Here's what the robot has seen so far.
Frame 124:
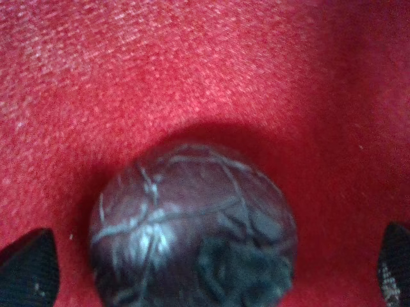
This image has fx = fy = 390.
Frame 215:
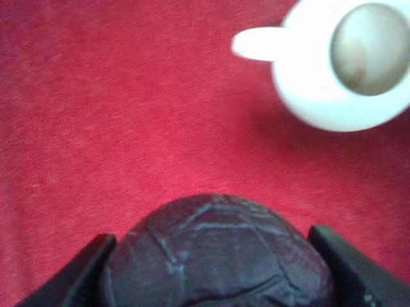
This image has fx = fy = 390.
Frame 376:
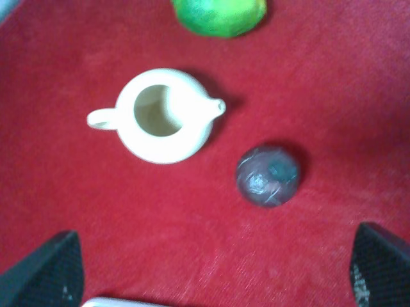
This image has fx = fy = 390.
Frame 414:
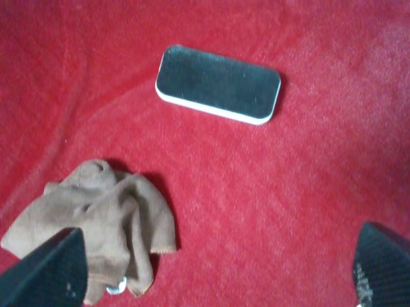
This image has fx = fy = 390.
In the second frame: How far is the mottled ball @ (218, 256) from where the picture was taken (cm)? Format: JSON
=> {"estimate_cm": 8.3}
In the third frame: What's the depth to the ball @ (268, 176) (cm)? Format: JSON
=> {"estimate_cm": 33.8}
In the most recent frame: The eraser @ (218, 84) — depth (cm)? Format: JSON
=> {"estimate_cm": 41.1}
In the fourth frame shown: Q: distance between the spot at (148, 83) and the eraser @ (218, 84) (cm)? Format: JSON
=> {"estimate_cm": 8.3}
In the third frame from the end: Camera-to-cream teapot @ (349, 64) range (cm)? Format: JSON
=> {"estimate_cm": 20.7}
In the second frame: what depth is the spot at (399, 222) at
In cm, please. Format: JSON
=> {"estimate_cm": 28.0}
